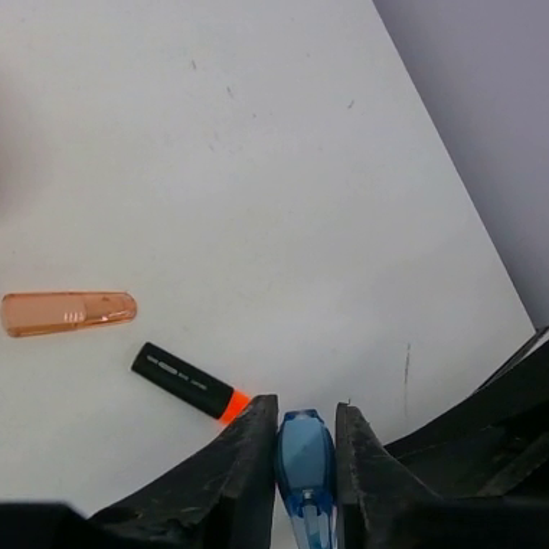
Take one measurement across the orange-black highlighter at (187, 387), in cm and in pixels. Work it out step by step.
Real size ≈ 2.5 cm
Opposite edges: (181, 400), (198, 369)
Size in the image = sqrt((198 - 181)^2 + (400 - 369)^2) = 35 px
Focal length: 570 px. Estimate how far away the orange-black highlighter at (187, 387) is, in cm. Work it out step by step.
Depth = focal length * real size / size in the image = 570 * 2.5 / 35 = 40.7 cm
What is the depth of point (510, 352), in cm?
67.0
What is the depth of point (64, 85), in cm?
41.5
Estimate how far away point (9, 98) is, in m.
0.389
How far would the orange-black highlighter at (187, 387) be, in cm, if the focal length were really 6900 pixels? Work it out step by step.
Depth = focal length * real size / size in the image = 6900 * 2.5 / 35 = 492.9 cm
